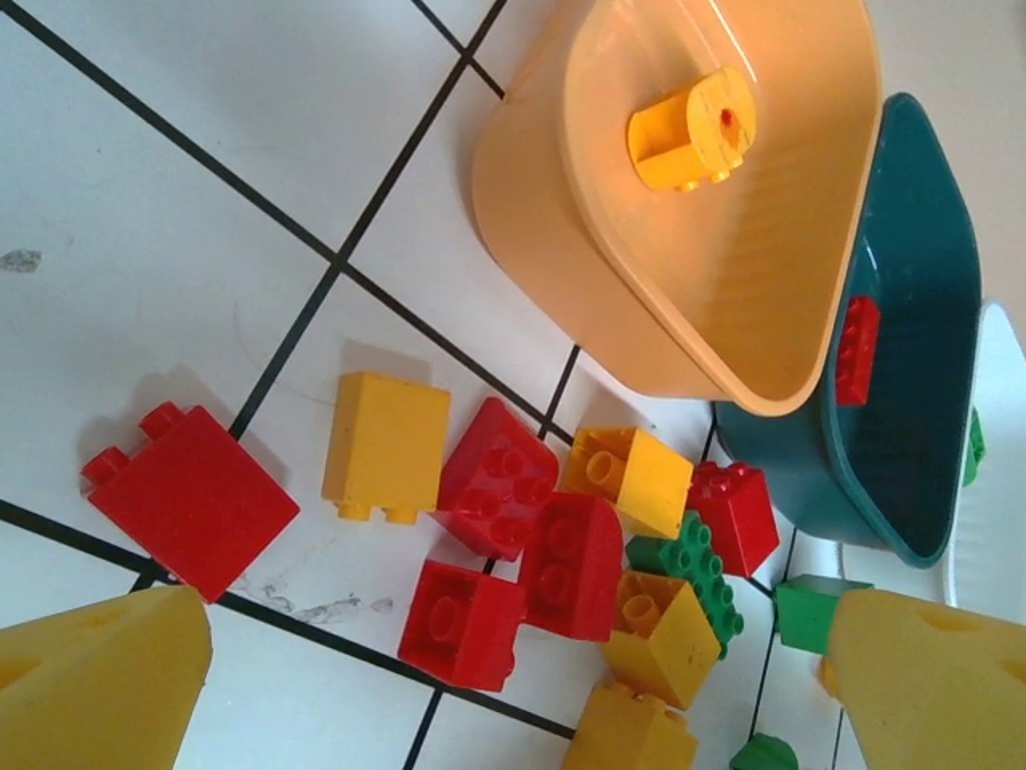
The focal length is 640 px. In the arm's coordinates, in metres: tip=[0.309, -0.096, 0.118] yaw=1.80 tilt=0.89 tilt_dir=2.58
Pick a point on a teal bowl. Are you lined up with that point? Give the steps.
Teal bowl: at (828, 449)
Going straight down, the gripper lands at: (278, 552)
Offset right in the picture ≈ 0.212 m
Offset up in the picture ≈ 0.029 m
Picture right, in the arm's axes = (cos(yaw), sin(yaw)) = (cos(1.80), sin(1.80)) = (-0.227, 0.974)
Picture up, in the arm's axes = (-sin(yaw), cos(yaw)) = (-0.974, -0.227)
Move = offset right × picture right + offset up × picture up = 0.212 × (-0.227, 0.974) + 0.029 × (-0.974, -0.227) = (-0.076, 0.200) m
Target = tip + move = (0.309, -0.096) + (-0.076, 0.200) = (0.233, 0.104) m
Distance to move = √((-0.076)² + 0.200²) = 0.214 m
Lined up (within 0.02 m)? 0.214 ≥ 0.02, so no
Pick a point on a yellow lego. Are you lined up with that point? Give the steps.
Yellow lego: at (387, 449)
Going straight down, the gripper lands at: (278, 552)
Offset right in the picture ≈ 0.031 m
Offset up in the picture ≈ 0.027 m
Picture right, in the arm's axes = (cos(yaw), sin(yaw)) = (cos(1.80), sin(1.80)) = (-0.227, 0.974)
Picture up, in the arm's axes = (-sin(yaw), cos(yaw)) = (-0.974, -0.227)
Move = offset right × picture right + offset up × picture up = 0.031 × (-0.227, 0.974) + 0.027 × (-0.974, -0.227) = (-0.033, 0.024) m
Target = tip + move = (0.309, -0.096) + (-0.033, 0.024) = (0.276, -0.072) m
Distance to move = √((-0.033)² + 0.024²) = 0.041 m
Lined up (within 0.02 m)? 0.041 ≥ 0.02, so no
